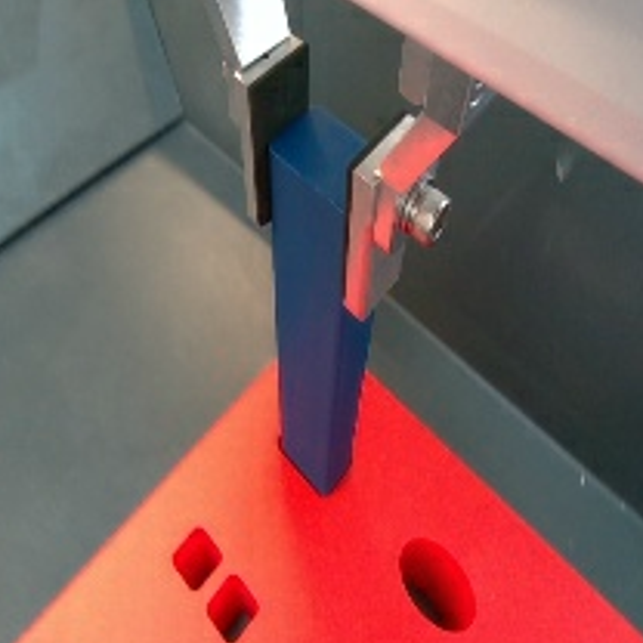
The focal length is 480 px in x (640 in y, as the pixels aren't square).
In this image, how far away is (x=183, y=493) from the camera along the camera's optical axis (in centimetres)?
23.1

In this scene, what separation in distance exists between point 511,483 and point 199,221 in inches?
10.77

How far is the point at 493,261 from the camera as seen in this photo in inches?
11.55

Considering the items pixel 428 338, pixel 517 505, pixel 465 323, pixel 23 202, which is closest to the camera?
pixel 517 505

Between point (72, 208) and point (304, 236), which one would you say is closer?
point (304, 236)

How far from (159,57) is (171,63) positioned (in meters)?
0.013

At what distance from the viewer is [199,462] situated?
0.785 ft

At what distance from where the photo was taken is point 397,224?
119 mm

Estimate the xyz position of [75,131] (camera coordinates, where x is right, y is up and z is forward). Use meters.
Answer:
(-0.212, 0.123, 0.405)

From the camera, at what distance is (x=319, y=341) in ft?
0.534

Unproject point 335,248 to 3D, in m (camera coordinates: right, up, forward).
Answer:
(0.004, 0.015, 0.134)

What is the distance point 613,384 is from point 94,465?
0.305 metres

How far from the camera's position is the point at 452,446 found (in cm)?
30.8

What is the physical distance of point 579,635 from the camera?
210mm

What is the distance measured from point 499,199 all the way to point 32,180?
356mm

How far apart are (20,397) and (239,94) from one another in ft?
0.877

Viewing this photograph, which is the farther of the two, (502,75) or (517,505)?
(517,505)

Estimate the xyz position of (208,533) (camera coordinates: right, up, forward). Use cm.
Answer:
(-5.3, -7.5, 22.2)

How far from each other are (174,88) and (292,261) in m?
0.361

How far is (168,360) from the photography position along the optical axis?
12.91 inches

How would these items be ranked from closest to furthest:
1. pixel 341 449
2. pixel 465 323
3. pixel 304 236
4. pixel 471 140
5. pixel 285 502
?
pixel 304 236
pixel 341 449
pixel 285 502
pixel 471 140
pixel 465 323

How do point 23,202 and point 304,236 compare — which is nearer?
point 304,236

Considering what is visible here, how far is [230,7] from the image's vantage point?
12.0 centimetres
